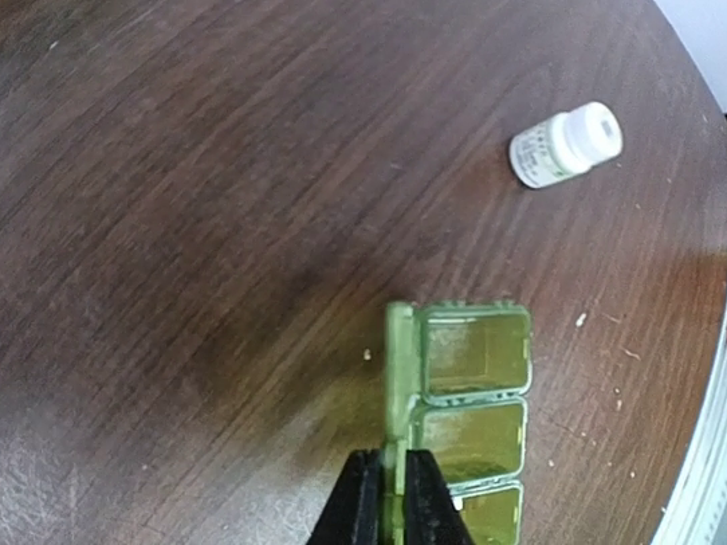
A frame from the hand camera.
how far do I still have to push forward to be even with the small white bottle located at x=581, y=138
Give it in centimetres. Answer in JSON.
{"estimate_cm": 11.7}
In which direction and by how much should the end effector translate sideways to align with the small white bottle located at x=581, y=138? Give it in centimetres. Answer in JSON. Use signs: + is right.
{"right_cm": 8.1}
